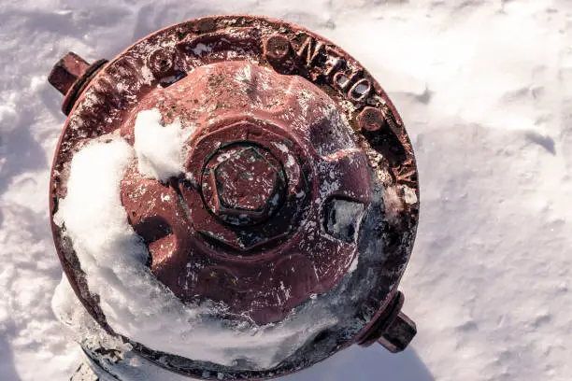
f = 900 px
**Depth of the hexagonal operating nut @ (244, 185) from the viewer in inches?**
22.4 inches

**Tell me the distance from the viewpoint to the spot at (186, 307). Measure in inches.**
25.0 inches

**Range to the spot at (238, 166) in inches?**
22.4 inches

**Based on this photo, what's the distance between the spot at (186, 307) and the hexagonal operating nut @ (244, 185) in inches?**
4.6 inches

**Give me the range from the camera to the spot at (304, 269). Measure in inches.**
23.9 inches

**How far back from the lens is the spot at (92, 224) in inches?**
25.4 inches

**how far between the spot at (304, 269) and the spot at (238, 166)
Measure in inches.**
3.5 inches

